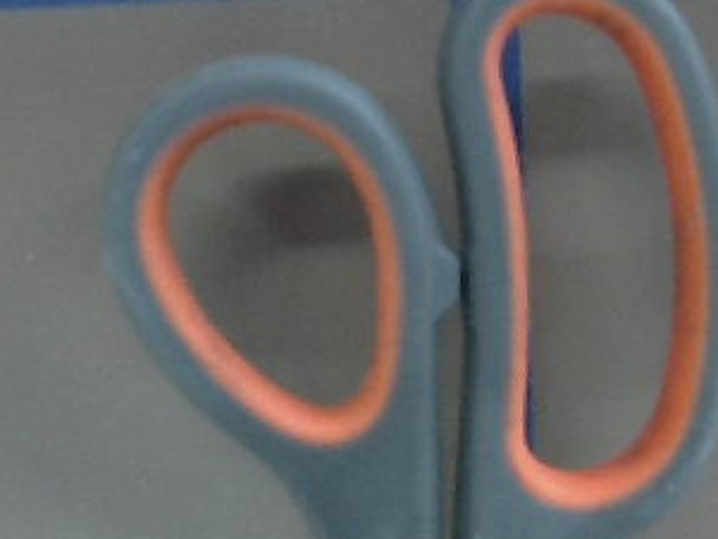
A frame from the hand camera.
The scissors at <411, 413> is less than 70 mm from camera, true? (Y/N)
N.
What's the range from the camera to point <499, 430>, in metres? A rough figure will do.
I'd say 0.14 m.
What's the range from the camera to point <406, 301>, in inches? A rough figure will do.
6 in, roughly.
